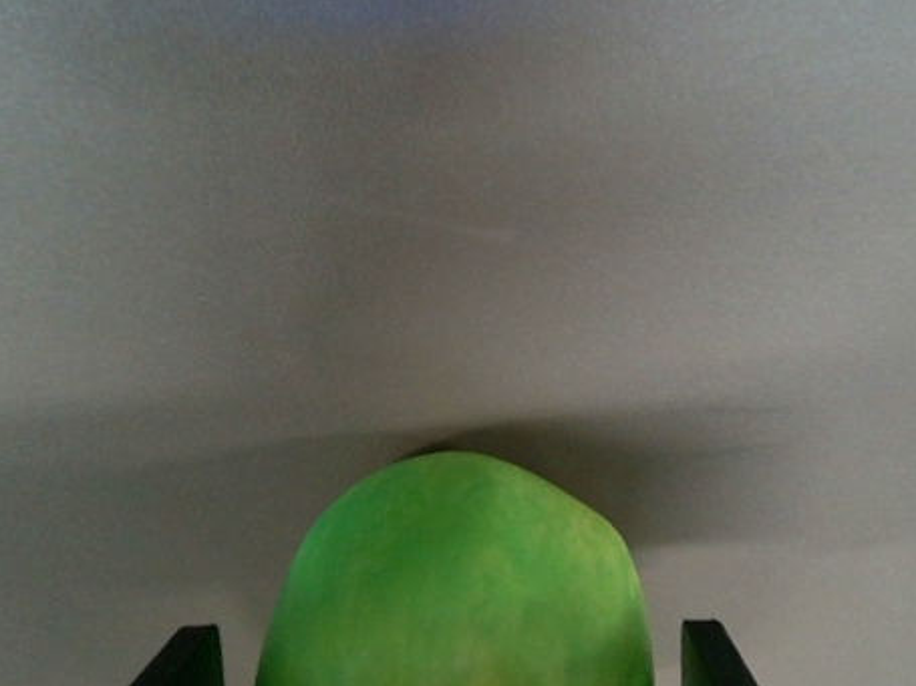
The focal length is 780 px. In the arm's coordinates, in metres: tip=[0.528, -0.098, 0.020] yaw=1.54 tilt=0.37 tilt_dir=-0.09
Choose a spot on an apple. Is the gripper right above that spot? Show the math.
Apple: pixel (455, 662)
Spot straight below the gripper: (459, 555)
Offset right in the picture ~ 0.003 m
Offset up in the picture ~ 0.027 m (measured in the arm's xy plane; from this camera angle, the point appears below the landing spot)
Picture right, in the arm's axes = (cos(yaw), sin(yaw)) = (cos(1.54), sin(1.54)) = (0.031, 1.000)
Picture up, in the arm's axes = (-sin(yaw), cos(yaw)) = (-1.000, 0.031)
Move = offset right * picture right + offset up * picture up = 0.003 * (0.031, 1.000) + 0.027 * (-1.000, 0.031) = (-0.027, 0.004) m
Goal = tip + move = (0.528, -0.098) + (-0.027, 0.004) = (0.501, -0.094) m
Distance to move = sqrt((-0.027)**2 + 0.004**2) = 0.027 m
Lined up (within 0.02 m)? 0.027 >= 0.02, so no
